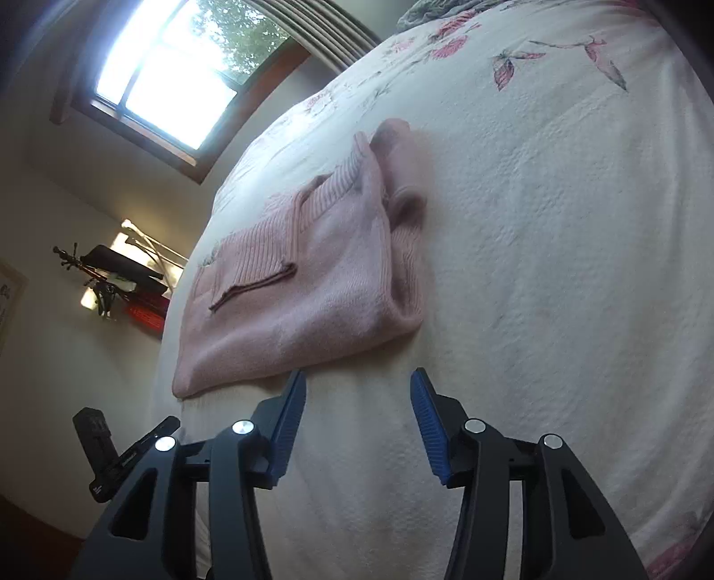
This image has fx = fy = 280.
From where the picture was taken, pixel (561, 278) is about 119 millimetres away.
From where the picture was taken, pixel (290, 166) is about 505 millimetres away.
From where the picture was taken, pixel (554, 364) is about 110 millimetres away.
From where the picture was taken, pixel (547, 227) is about 132 millimetres away.
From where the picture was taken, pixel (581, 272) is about 111 millimetres away.
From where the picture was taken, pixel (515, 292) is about 138 millimetres away.
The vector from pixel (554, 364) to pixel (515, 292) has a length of 48 millimetres.
